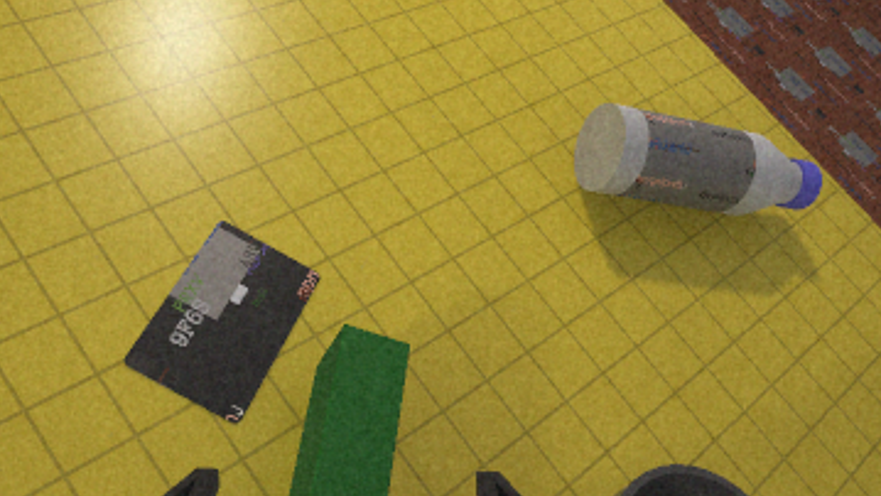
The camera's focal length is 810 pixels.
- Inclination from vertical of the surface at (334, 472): 90 deg
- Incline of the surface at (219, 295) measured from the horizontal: 0 deg
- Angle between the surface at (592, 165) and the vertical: 0 deg
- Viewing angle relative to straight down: 41 deg
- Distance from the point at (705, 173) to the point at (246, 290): 0.265 m
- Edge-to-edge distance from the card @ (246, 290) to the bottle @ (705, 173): 0.173 m
